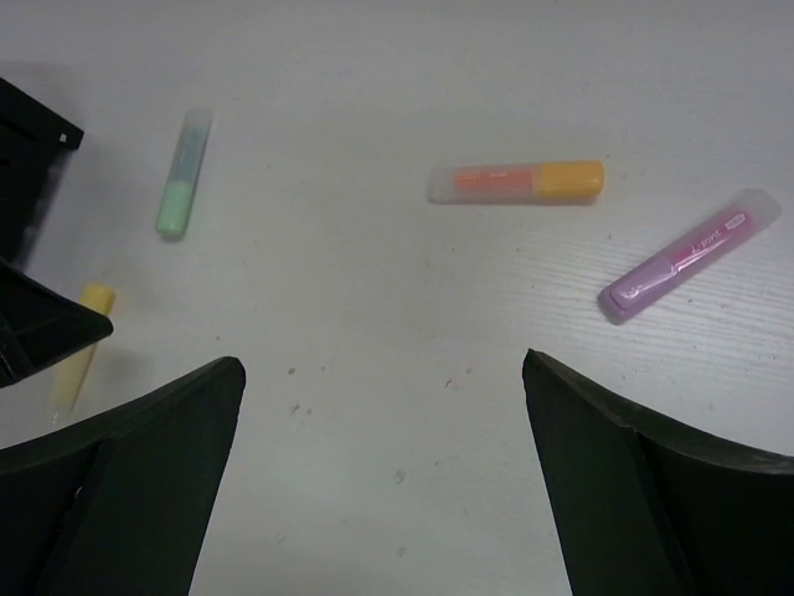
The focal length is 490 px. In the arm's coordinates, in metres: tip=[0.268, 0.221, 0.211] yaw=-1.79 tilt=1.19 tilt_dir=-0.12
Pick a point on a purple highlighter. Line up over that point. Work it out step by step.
Purple highlighter: pixel (753, 210)
Spot straight below the gripper: (466, 413)
Offset right in the picture ≈ 0.187 m
Offset up in the picture ≈ 0.114 m
Picture right, in the arm's axes = (cos(yaw), sin(yaw)) = (cos(-1.79), sin(-1.79)) = (-0.217, -0.976)
Picture up, in the arm's axes = (-sin(yaw), cos(yaw)) = (0.976, -0.217)
Move = offset right × picture right + offset up × picture up = 0.187 × (-0.217, -0.976) + 0.114 × (0.976, -0.217) = (0.071, -0.207) m
Goal = tip + move = (0.268, 0.221) + (0.071, -0.207) = (0.339, 0.014) m
Distance to move = √(0.071² + (-0.207)²) = 0.219 m
Lined up before the move (within 0.02 m)? 0.219 ≥ 0.02, so no
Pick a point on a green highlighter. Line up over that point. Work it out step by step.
Green highlighter: pixel (180, 186)
Spot straight below the gripper: (466, 413)
Offset right in the picture ≈ -0.226 m
Offset up in the picture ≈ 0.189 m
Picture right, in the arm's axes = (cos(yaw), sin(yaw)) = (cos(-1.79), sin(-1.79)) = (-0.217, -0.976)
Picture up, in the arm's axes = (-sin(yaw), cos(yaw)) = (0.976, -0.217)
Move = offset right × picture right + offset up × picture up = -0.226 × (-0.217, -0.976) + 0.189 × (0.976, -0.217) = (0.234, 0.180) m
Goal = tip + move = (0.268, 0.221) + (0.234, 0.180) = (0.502, 0.401) m
Distance to move = √(0.234² + 0.180²) = 0.295 m
Lined up before the move (within 0.02 m)? 0.295 ≥ 0.02, so no
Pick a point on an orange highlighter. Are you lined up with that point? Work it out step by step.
Orange highlighter: pixel (552, 183)
Spot straight below the gripper: (466, 413)
Offset right in the picture ≈ 0.069 m
Offset up in the picture ≈ 0.145 m
Picture right, in the arm's axes = (cos(yaw), sin(yaw)) = (cos(-1.79), sin(-1.79)) = (-0.217, -0.976)
Picture up, in the arm's axes = (-sin(yaw), cos(yaw)) = (0.976, -0.217)
Move = offset right × picture right + offset up × picture up = 0.069 × (-0.217, -0.976) + 0.145 × (0.976, -0.217) = (0.127, -0.099) m
Goal = tip + move = (0.268, 0.221) + (0.127, -0.099) = (0.395, 0.122) m
Distance to move = √(0.127² + (-0.099)²) = 0.161 m
Lined up (within 0.02 m)? 0.161 ≥ 0.02, so no
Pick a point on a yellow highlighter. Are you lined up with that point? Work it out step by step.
Yellow highlighter: pixel (97, 297)
Spot straight below the gripper: (466, 413)
Offset right in the picture ≈ -0.297 m
Offset up in the picture ≈ 0.101 m
Picture right, in the arm's axes = (cos(yaw), sin(yaw)) = (cos(-1.79), sin(-1.79)) = (-0.217, -0.976)
Picture up, in the arm's axes = (-sin(yaw), cos(yaw)) = (0.976, -0.217)
Move = offset right × picture right + offset up × picture up = -0.297 × (-0.217, -0.976) + 0.101 × (0.976, -0.217) = (0.163, 0.268) m
Goal = tip + move = (0.268, 0.221) + (0.163, 0.268) = (0.431, 0.489) m
Distance to move = √(0.163² + 0.268²) = 0.314 m
Lined up (within 0.02 m)? 0.314 ≥ 0.02, so no
